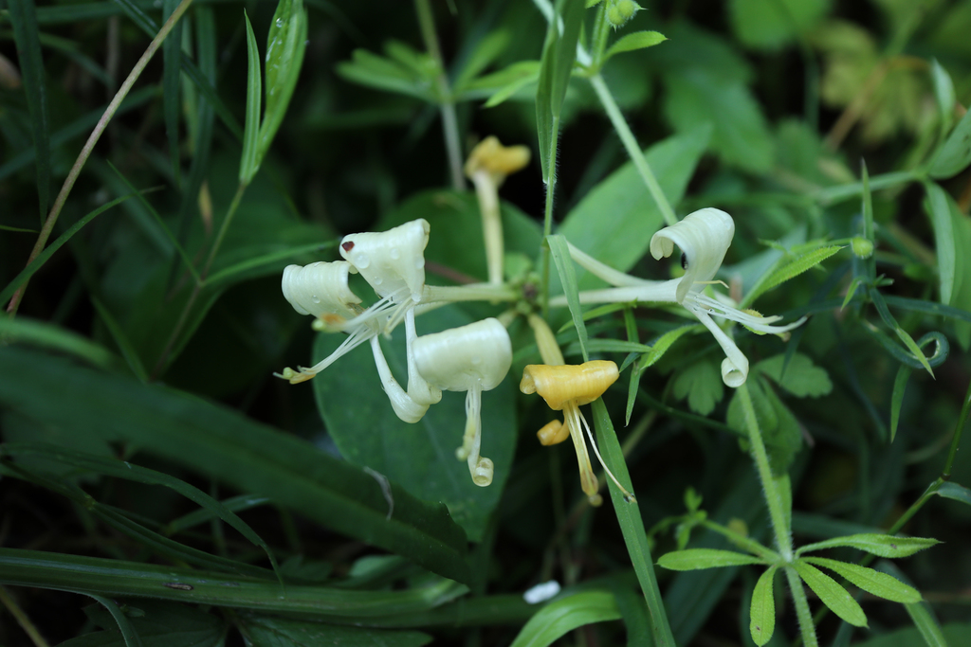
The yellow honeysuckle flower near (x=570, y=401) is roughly 1.7 cm across.
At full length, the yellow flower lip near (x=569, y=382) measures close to 1.8 cm.
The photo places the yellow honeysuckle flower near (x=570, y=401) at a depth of 13.2 cm.
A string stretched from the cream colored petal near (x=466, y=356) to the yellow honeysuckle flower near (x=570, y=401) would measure 2.5 cm.
